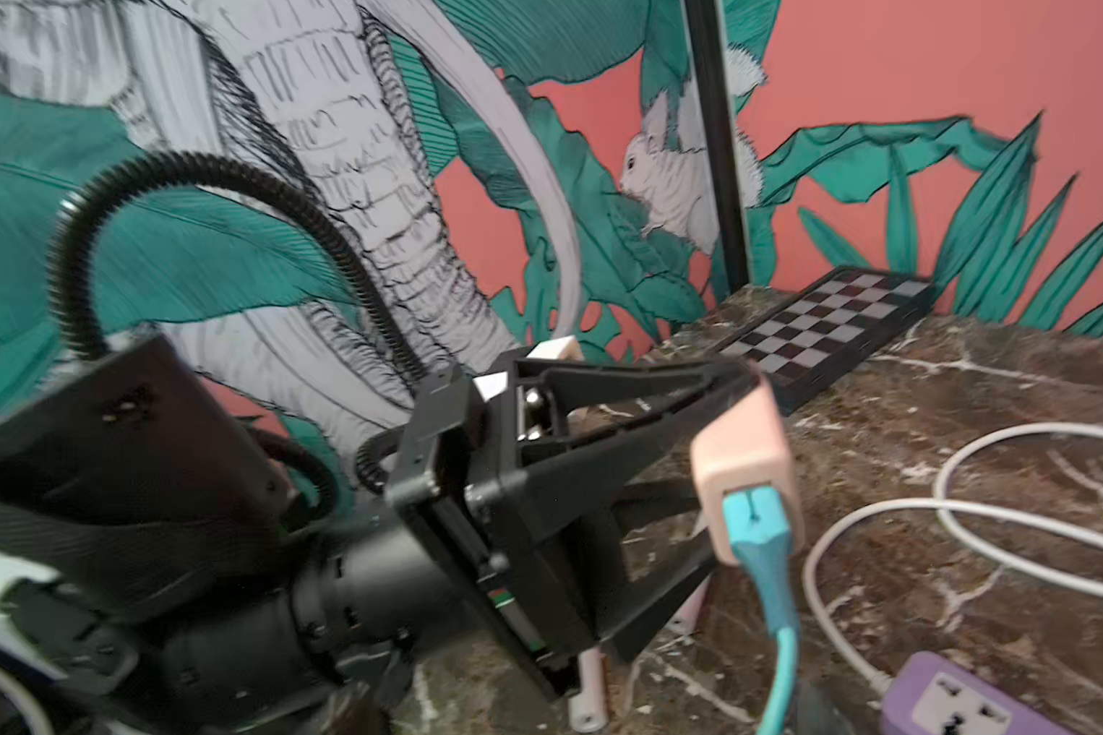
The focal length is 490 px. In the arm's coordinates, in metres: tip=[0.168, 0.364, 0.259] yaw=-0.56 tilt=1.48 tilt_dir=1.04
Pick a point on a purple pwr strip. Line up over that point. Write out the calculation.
Purple pwr strip: pixel (1020, 733)
Going straight down, the gripper lands: below the image
Gap right in the image ≈ 0.164 m
Gap up in the image ≈ 0.077 m
Image right, in the arm's axes = (cos(yaw), sin(yaw)) = (cos(-0.56), sin(-0.56)) = (0.847, -0.531)
Image up, in the arm's axes = (-sin(yaw), cos(yaw)) = (0.531, 0.847)
Move = gap right × image right + gap up × image up = 0.164 × (0.847, -0.531) + 0.077 × (0.531, 0.847) = (0.180, -0.022) m
New position = tip + move = (0.168, 0.364) + (0.180, -0.022) = (0.348, 0.342) m
Length of the move = √(0.180² + (-0.022)²) = 0.181 m
Lined up already (within 0.02 m)? 0.181 ≥ 0.02, so no
